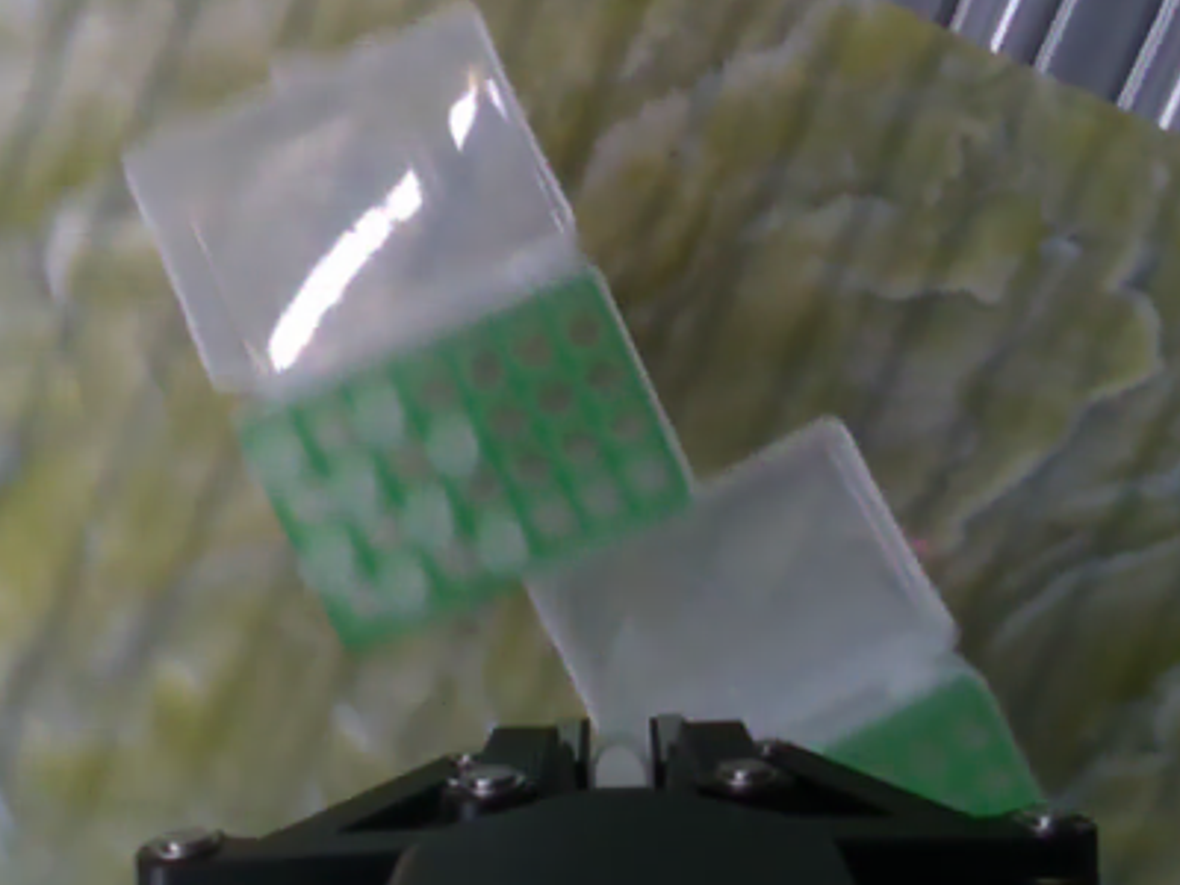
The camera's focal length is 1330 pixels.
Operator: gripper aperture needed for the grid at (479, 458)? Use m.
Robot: Looks like 0.079 meters.
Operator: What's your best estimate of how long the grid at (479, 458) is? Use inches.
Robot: Roughly 4.6 inches.
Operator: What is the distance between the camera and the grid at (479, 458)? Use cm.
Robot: Around 41.1 centimeters.
